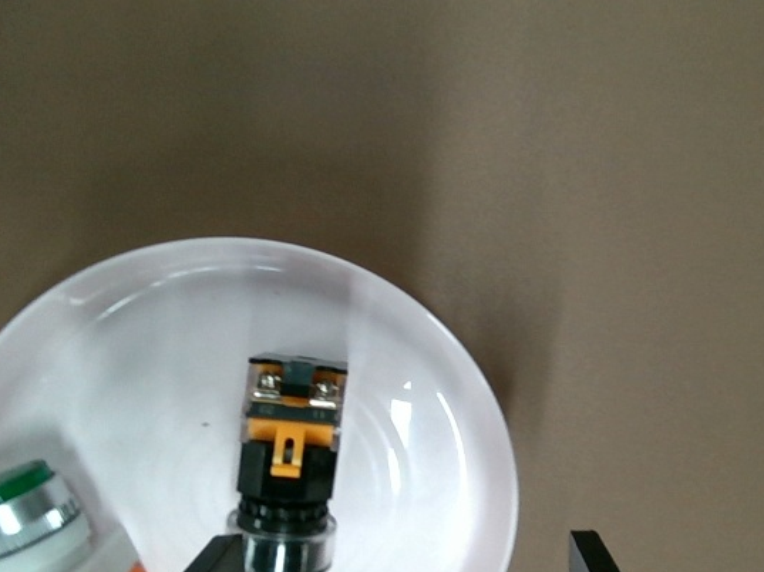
Measured sideways from the fingers, the position of the white plate @ (440, 424) is 0.4 in right.
In camera coordinates, the white plate @ (440, 424) has a depth of 7.8 in.
For the fingers to point right at the white plate @ (440, 424), the wrist-cam view says move up.
